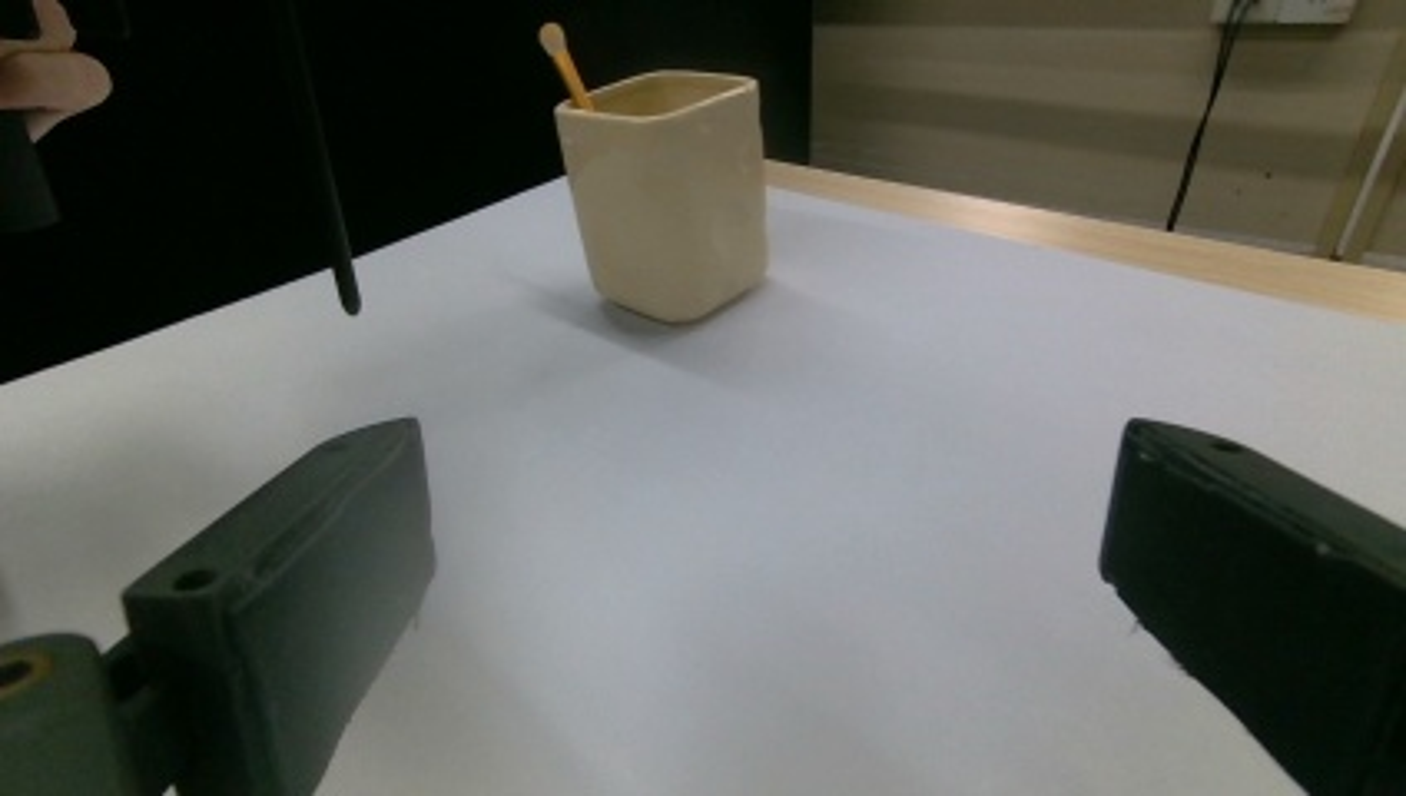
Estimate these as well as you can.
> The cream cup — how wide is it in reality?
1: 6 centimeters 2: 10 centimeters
2
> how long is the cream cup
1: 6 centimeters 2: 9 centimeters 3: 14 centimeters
3
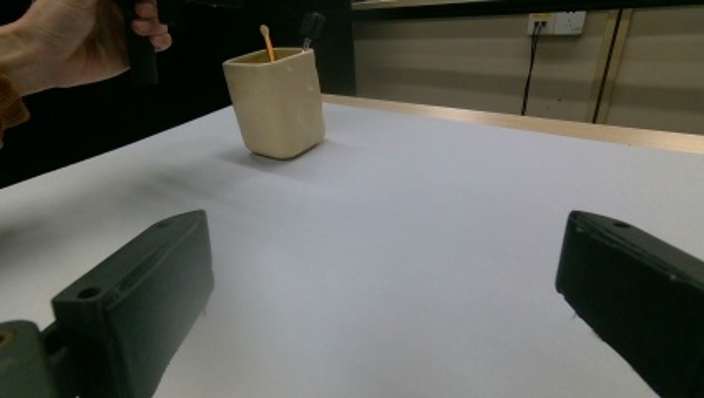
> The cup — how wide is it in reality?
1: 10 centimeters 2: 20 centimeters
1
